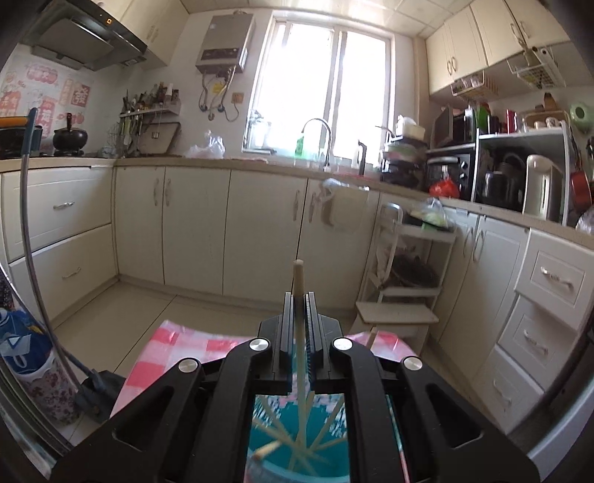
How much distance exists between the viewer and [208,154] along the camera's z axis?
1.155 m

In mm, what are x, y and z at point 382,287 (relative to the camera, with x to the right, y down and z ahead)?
(365, 192, 904)

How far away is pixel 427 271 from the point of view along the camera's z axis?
1.027 m

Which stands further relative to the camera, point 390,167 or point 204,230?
point 390,167

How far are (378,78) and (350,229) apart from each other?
1461 millimetres

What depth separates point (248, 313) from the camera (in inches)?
47.58

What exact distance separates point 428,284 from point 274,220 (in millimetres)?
829

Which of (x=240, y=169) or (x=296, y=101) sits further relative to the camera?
(x=296, y=101)

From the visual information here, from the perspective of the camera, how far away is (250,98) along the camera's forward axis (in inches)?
56.04

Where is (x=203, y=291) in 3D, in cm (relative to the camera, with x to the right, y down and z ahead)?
(-52.2, 28.3, 120.4)

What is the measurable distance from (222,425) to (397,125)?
174.9 cm

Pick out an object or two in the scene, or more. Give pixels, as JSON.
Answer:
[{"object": "pale wooden chopstick", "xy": [298, 271]}, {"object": "teal cut-out basket", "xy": [333, 461]}]

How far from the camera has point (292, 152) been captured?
5.298ft

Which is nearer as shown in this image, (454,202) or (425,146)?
(454,202)

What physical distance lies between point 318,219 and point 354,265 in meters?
0.313

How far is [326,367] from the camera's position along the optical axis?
72 millimetres

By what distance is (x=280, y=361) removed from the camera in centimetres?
7.5

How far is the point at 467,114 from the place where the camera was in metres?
0.980
